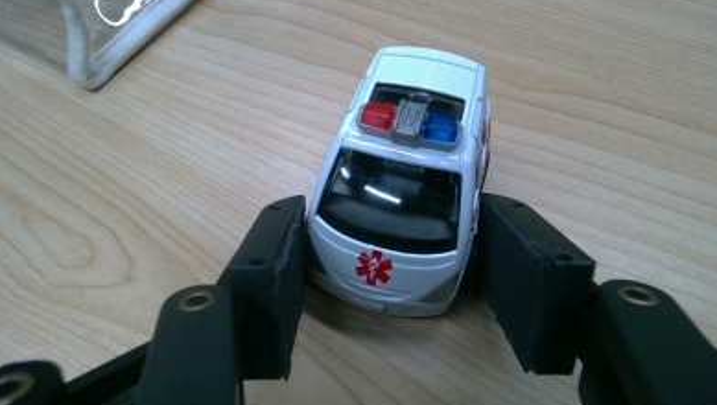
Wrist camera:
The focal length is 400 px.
Input: Depth reading at the point at [59, 0]?
Options: 18.4cm | 34.0cm
Output: 18.4cm
Input: Need to know if the point at [459, 212] is further from the camera than the point at [520, 32].
Options: No | Yes
Output: No
Input: Find the distance between the point at [98, 216] and the camera.
Options: 12.3cm | 22.1cm | 6.8cm | 3.8cm
Output: 12.3cm
Input: how far away is the point at [520, 32] from the point at [469, 345]
Options: 12.9cm | 6.8cm
Output: 12.9cm
Input: Depth ordering question: the point at [30, 229] in front of the point at [469, 345] relative to the camera?
Options: No | Yes
Output: No
Input: how far away is the point at [251, 315] from the camera in this shot
Options: 46.7cm | 24.5cm | 12.9cm | 6.8cm
Output: 6.8cm
